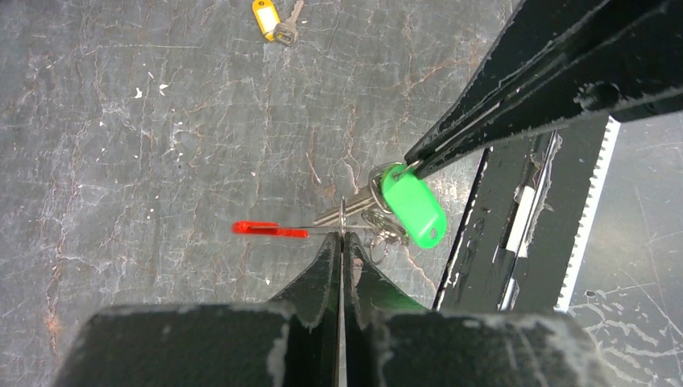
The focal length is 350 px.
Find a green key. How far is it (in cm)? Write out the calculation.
Position in the image: (406, 193)
Endpoints: (398, 217), (431, 193)
Apparent size = sqrt((431 - 398)^2 + (217 - 193)^2) = 41 px
Physical size: about 2.0 cm
Distance from the camera = focal length * physical size / apparent size = 350 * 2.0 / 41 = 17.1 cm
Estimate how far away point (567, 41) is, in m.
0.092
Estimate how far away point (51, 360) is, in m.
0.317
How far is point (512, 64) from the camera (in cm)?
10.4
